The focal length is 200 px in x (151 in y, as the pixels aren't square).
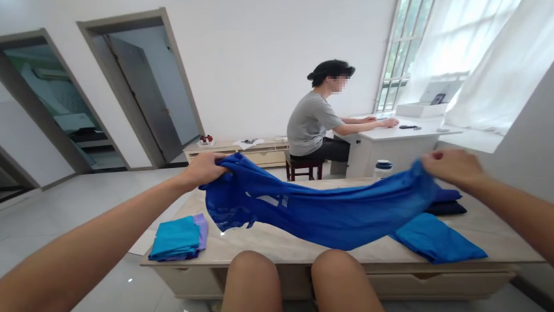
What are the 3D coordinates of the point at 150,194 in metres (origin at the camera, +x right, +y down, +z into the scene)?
(-0.185, 0.074, 0.269)

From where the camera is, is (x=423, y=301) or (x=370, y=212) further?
(x=423, y=301)

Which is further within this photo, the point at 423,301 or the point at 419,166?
the point at 423,301

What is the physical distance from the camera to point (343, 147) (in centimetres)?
172.3

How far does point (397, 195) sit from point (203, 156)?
18.80 inches

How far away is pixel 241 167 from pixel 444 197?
65.7 cm

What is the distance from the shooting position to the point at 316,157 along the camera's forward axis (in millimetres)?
1672

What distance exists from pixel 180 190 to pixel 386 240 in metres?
0.748

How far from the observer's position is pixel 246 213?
54.0cm

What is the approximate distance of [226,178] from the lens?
423 mm

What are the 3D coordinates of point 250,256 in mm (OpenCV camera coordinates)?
(-61, 316, 435)

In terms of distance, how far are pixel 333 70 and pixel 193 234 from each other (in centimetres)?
151.0

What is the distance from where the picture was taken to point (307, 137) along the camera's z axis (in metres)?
1.643

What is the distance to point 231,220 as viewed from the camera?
573 millimetres

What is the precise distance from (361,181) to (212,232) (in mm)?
1114

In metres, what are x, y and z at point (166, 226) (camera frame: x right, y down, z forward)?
(-0.455, 0.380, 0.740)

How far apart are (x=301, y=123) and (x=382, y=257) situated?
1.233 metres

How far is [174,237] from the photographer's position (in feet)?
2.185

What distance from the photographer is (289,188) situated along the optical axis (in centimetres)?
49.5

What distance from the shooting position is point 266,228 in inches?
32.82
